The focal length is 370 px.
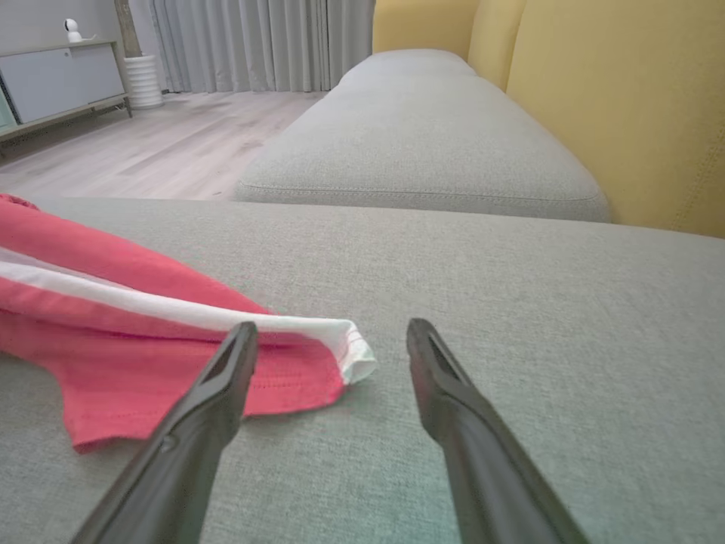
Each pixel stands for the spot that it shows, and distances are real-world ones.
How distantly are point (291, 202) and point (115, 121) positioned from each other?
2792 millimetres

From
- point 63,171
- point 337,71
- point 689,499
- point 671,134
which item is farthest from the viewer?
point 337,71

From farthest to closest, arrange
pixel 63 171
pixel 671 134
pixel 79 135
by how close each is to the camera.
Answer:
pixel 79 135 → pixel 63 171 → pixel 671 134

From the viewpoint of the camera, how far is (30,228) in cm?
16.6

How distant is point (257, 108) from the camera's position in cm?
284.0

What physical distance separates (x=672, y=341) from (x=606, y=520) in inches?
4.94

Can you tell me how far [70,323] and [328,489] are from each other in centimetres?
13.9

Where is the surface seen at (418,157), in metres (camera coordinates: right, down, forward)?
(0.080, -0.165, 0.567)

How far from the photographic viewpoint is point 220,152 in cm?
188.3

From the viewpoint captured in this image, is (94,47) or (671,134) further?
(94,47)

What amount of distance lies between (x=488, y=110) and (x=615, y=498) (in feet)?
2.643

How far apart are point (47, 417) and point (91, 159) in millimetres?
2162

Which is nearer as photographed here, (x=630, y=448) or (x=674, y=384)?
(x=630, y=448)

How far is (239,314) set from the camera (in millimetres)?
168

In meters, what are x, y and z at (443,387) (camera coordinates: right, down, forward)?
(0.018, 0.026, 0.083)

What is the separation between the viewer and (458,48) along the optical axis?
2422mm

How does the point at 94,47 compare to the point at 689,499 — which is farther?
the point at 94,47

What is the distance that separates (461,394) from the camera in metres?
0.081

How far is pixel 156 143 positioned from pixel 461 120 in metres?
1.932

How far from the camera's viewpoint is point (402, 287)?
0.792 ft

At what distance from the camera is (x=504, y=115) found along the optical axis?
0.787m

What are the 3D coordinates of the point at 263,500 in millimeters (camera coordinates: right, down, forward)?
(-37, 86, 130)

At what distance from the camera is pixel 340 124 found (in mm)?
715
